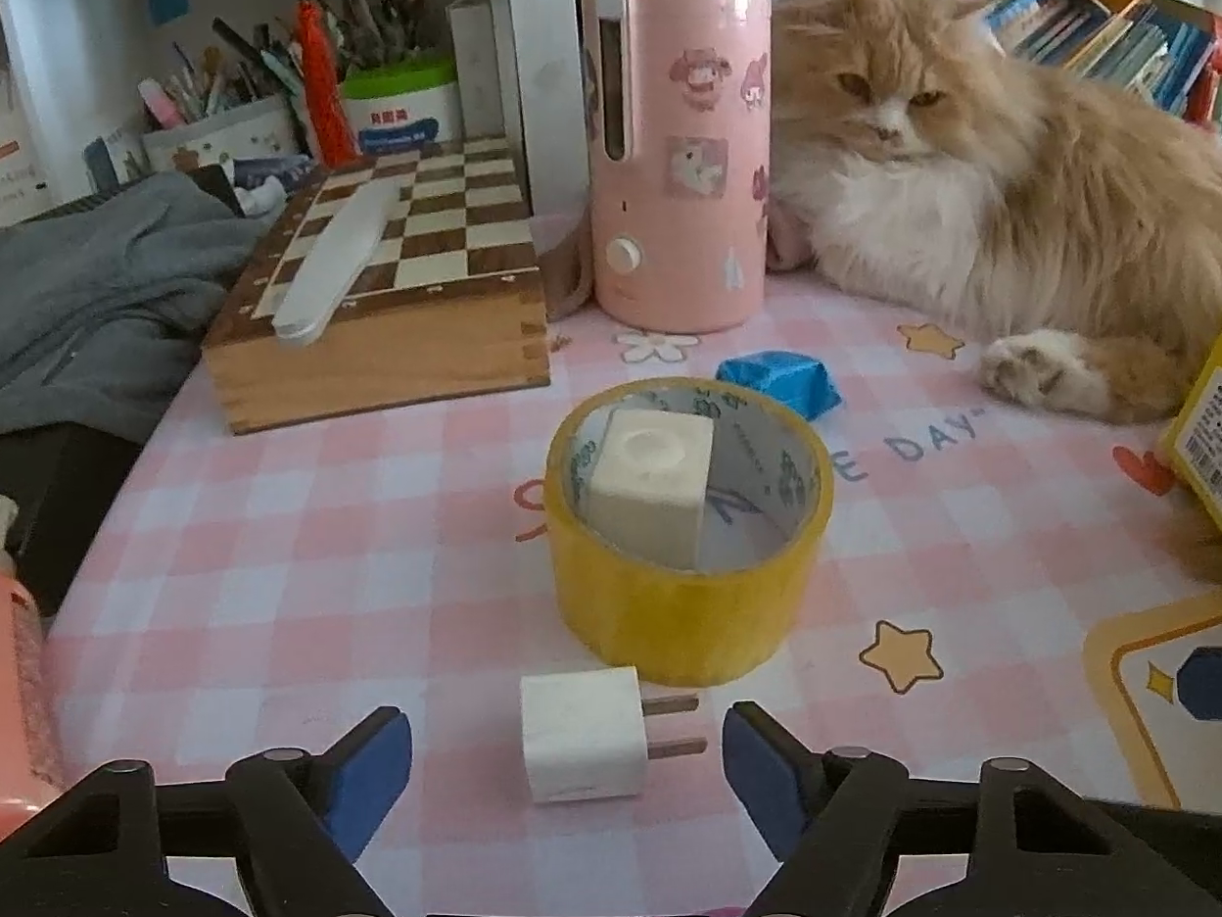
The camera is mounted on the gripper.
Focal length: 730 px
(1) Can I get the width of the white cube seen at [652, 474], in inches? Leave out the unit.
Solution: 1.2
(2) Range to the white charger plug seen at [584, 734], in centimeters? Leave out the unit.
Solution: 16.3
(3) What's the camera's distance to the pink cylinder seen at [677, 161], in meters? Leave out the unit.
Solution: 0.272
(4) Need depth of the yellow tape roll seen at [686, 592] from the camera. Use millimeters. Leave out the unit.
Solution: 175
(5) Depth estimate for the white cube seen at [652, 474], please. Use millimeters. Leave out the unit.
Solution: 182
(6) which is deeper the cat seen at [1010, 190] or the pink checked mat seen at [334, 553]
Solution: cat
